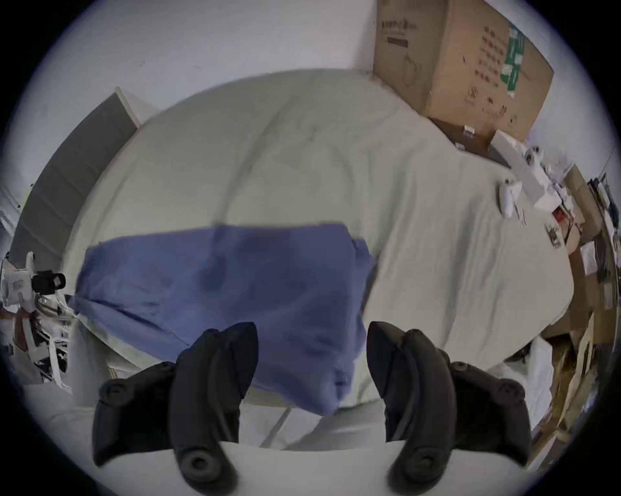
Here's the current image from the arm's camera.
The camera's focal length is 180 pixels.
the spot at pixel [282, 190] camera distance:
0.26 m
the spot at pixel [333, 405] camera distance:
0.14 m
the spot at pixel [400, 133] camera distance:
0.32 m
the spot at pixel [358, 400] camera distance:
0.15 m
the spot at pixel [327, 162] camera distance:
0.28 m
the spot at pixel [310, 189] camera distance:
0.26 m
